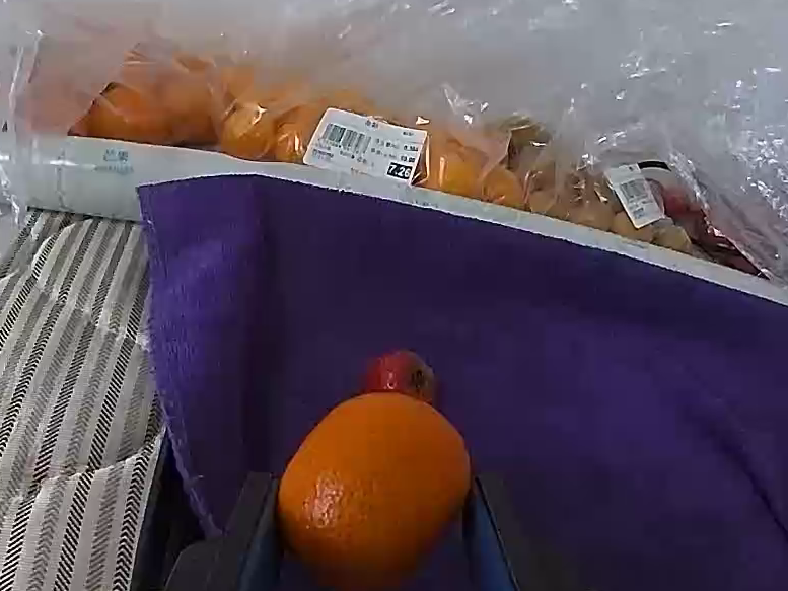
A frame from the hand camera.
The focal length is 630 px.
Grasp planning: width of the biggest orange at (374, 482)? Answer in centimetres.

Width-wise, the biggest orange at (374, 482) comes in at 4 cm.

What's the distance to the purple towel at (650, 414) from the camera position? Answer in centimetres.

The purple towel at (650, 414) sits 23 cm from the camera.

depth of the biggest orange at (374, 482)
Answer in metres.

Relative to the camera, the biggest orange at (374, 482) sits at a depth of 0.10 m.

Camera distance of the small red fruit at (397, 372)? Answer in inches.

Along the camera's viewing axis, the small red fruit at (397, 372) is 8 in out.

